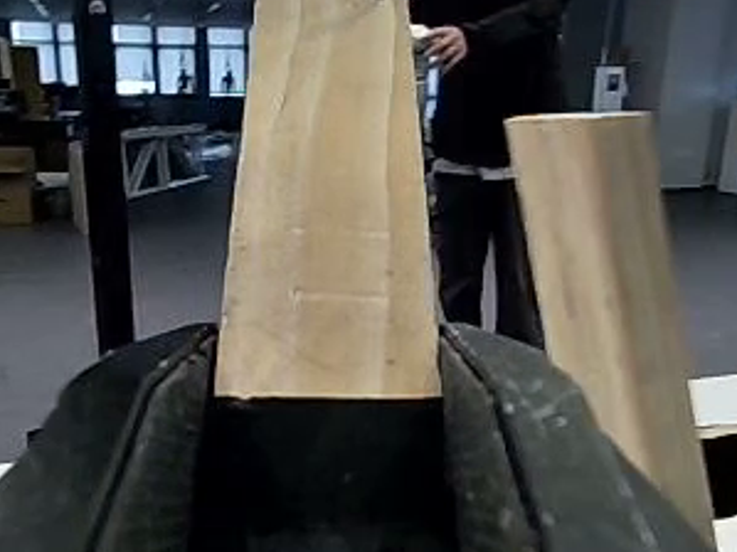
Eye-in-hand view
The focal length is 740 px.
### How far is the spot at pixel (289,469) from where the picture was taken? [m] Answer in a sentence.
The estimated depth of the spot at pixel (289,469) from the camera is 0.084 meters.

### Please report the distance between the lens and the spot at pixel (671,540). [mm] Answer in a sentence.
The estimated depth of the spot at pixel (671,540) from the camera is 59 millimeters.

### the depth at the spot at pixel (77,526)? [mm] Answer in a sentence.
Relative to the camera, the spot at pixel (77,526) sits at a depth of 57 millimeters.

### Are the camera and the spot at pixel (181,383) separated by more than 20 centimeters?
no

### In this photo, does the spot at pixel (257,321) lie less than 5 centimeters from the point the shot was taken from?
no

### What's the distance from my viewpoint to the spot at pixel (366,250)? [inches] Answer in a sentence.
From the lens, the spot at pixel (366,250) is about 3.9 inches away.

